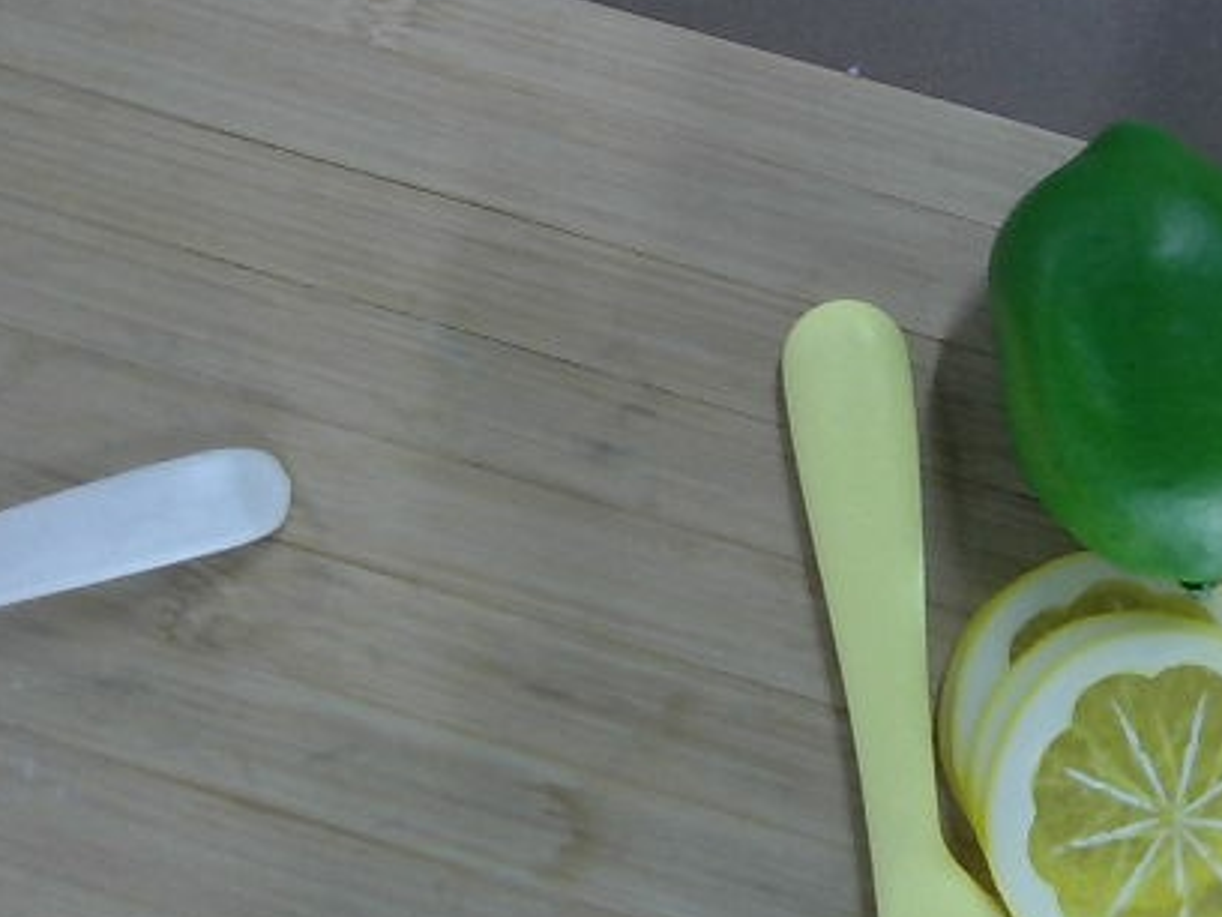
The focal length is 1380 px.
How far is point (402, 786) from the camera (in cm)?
24.6
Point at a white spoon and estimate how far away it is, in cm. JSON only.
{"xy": [52, 546], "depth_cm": 23.4}
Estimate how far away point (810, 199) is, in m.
0.253
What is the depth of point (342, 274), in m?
0.253
